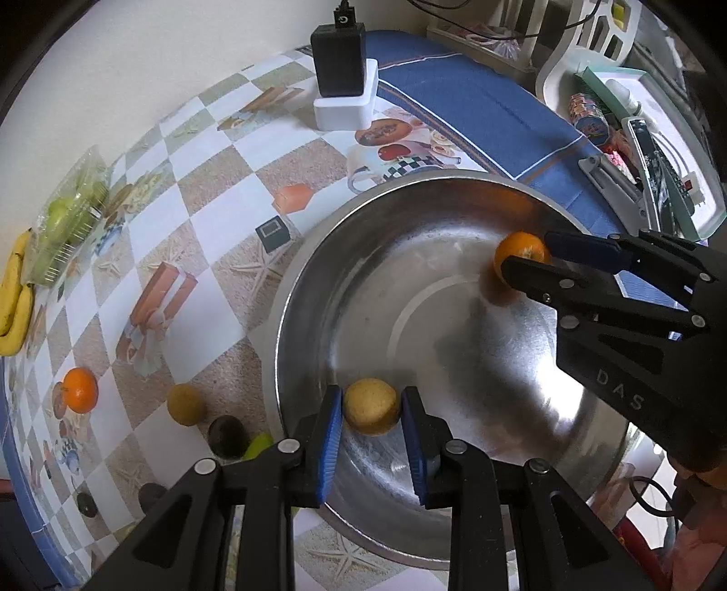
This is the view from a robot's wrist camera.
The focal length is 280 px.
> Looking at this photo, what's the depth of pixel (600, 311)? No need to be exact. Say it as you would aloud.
eight centimetres
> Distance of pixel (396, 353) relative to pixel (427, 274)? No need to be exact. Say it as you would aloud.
five centimetres
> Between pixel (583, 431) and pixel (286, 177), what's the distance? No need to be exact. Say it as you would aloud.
twenty-nine centimetres
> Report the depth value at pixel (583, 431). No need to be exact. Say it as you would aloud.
fourteen centimetres
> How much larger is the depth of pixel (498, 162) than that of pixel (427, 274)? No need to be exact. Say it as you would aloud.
three centimetres
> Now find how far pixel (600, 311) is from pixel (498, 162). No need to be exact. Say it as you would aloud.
eighteen centimetres
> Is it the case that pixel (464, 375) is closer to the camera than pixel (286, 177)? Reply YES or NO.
YES
